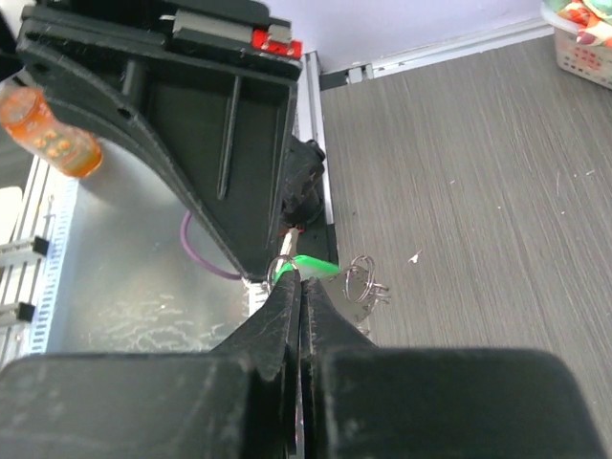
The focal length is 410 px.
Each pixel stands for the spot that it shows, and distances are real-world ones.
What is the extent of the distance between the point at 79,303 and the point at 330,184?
1.428 ft

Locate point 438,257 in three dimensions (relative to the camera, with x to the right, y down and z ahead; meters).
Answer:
(0.169, 0.036, 0.526)

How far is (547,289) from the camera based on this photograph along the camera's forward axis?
47.5 centimetres

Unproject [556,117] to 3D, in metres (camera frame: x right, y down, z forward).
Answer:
(0.343, -0.154, 0.561)

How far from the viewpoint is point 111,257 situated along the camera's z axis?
26.38 inches

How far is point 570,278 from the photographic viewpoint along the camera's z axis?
0.473 metres

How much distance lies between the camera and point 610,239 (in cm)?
47.8

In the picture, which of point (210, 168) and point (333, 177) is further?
point (333, 177)

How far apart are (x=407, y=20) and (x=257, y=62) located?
2.047 ft

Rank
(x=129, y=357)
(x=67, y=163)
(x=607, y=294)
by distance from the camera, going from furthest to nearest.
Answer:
(x=67, y=163) > (x=607, y=294) > (x=129, y=357)

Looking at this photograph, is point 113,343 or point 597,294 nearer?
point 597,294

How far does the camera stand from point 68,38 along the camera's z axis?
14.3 cm

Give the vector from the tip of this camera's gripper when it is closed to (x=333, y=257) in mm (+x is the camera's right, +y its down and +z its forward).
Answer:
(39, 19, 419)

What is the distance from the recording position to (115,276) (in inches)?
25.65

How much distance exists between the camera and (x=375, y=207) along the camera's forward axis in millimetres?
580

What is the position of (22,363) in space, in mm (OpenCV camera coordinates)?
(-24, 11, 35)

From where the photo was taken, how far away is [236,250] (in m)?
0.162

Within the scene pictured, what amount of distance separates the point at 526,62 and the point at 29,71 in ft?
2.149

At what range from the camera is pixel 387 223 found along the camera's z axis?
56.5 cm

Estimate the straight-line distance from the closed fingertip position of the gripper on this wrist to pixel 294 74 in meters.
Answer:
0.083

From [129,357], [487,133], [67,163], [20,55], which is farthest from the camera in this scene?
[67,163]

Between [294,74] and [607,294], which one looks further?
[607,294]

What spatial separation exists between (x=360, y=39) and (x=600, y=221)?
0.466m

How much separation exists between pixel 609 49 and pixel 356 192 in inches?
13.77

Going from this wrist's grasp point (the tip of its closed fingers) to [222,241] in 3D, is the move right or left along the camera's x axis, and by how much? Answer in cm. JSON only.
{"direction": "left", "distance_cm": 3.1}

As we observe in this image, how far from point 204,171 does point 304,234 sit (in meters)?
0.424

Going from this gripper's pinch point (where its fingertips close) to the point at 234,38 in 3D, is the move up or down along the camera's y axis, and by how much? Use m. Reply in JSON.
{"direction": "up", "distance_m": 0.091}
